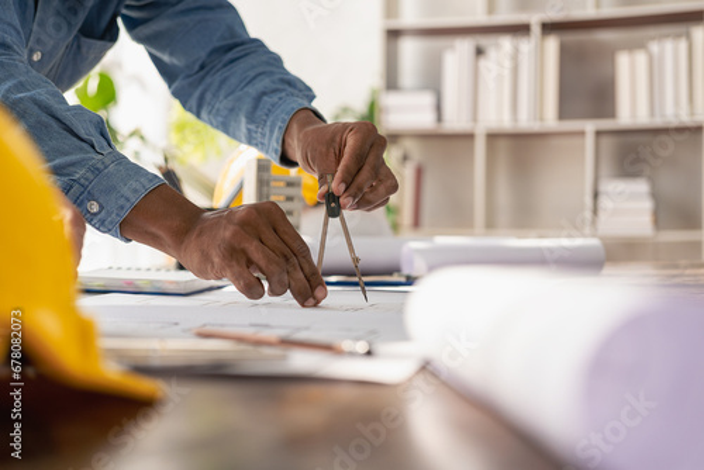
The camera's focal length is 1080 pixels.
How much does the pencil on desk at (289, 342) measure along its longest side? (in cm) Format: JSON -> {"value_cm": 15.7}
Hey, which is nearer the camera, the shirt cuff at (109, 192) or the rolled blueprint at (503, 253)? Format: JSON -> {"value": "shirt cuff"}
